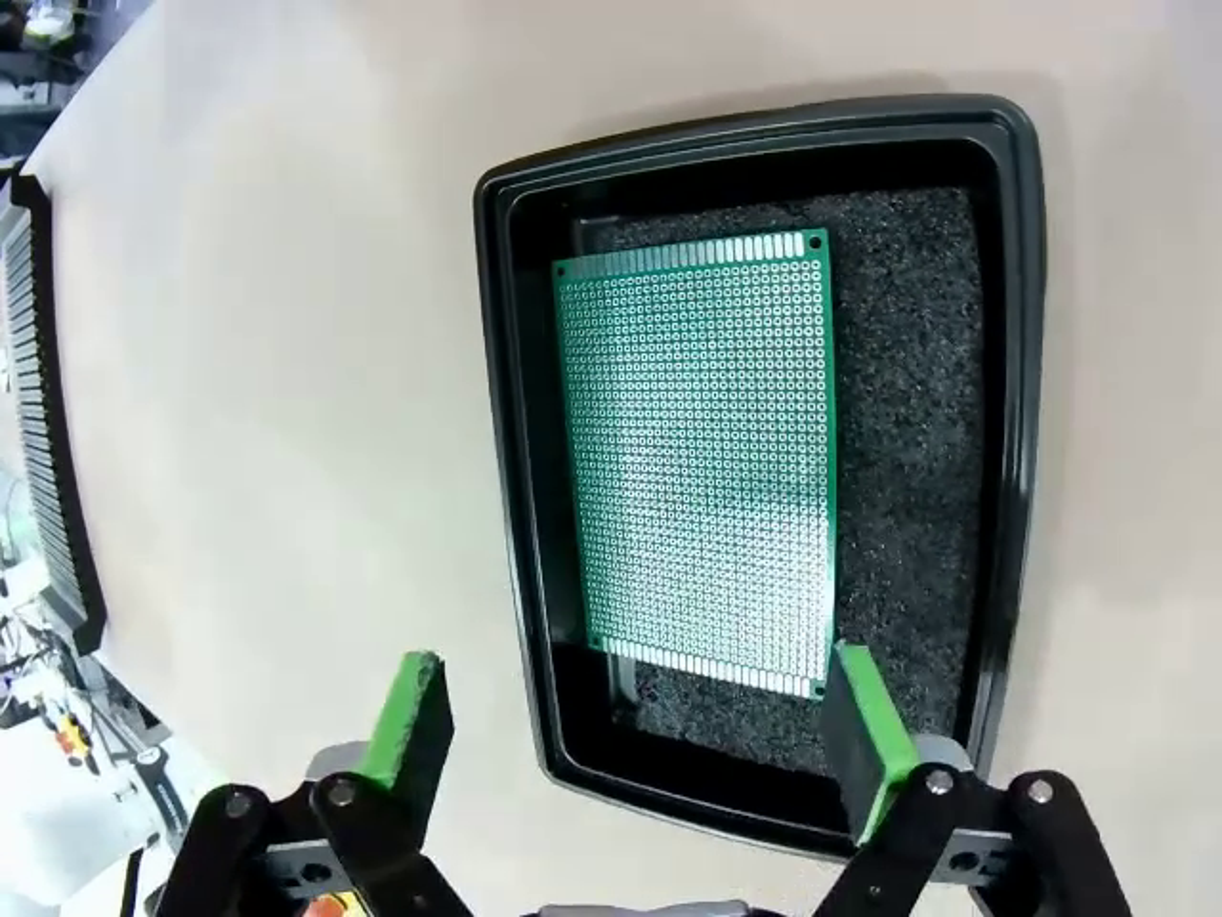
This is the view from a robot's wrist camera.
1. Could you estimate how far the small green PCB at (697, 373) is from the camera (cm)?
Approx. 17.3 centimetres.
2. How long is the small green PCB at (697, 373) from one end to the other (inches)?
Approx. 4.7 inches.
